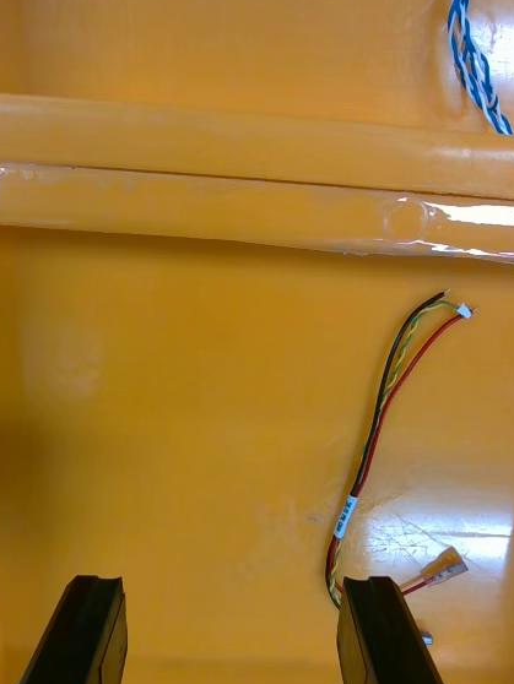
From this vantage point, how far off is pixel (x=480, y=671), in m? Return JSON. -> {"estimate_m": 0.267}
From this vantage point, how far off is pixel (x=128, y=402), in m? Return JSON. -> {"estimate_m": 0.208}
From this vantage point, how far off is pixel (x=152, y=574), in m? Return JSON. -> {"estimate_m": 0.236}
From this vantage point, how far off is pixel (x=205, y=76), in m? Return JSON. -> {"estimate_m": 0.172}
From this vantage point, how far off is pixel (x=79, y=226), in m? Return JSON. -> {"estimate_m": 0.122}
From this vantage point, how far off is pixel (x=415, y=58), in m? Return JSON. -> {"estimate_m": 0.174}
